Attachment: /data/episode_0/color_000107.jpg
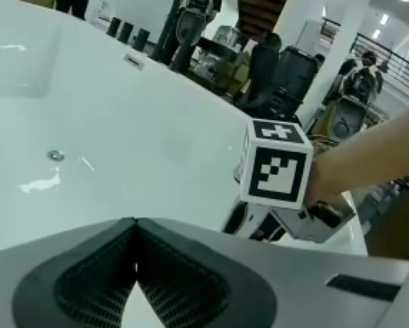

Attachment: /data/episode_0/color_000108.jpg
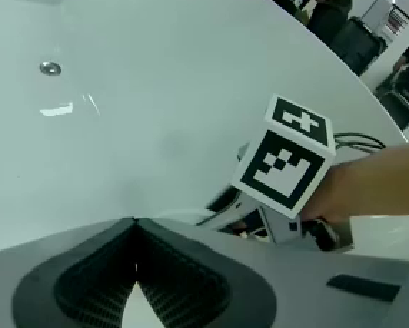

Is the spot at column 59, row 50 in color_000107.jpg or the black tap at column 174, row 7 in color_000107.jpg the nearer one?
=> the black tap at column 174, row 7 in color_000107.jpg
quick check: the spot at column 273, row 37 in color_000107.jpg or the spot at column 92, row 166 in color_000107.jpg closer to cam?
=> the spot at column 92, row 166 in color_000107.jpg
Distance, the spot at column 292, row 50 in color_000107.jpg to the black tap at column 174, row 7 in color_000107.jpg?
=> around 2.872 meters
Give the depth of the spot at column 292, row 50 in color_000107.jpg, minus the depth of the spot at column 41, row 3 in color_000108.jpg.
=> 2.316 meters
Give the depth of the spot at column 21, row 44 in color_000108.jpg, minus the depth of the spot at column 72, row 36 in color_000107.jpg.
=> -0.367 meters
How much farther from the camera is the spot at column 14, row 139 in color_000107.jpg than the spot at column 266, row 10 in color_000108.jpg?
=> 0.265 meters
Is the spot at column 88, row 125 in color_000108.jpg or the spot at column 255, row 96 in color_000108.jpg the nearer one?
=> the spot at column 255, row 96 in color_000108.jpg
